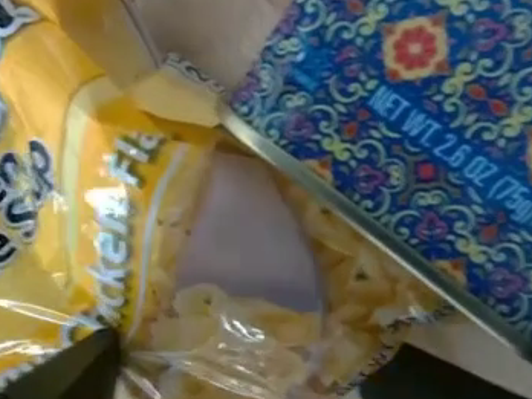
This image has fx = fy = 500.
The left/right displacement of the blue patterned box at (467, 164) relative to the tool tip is 2.3 cm to the right.
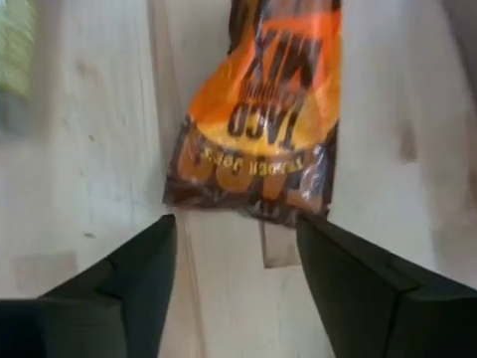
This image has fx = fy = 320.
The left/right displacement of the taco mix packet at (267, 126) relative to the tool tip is 1.4 cm to the right.
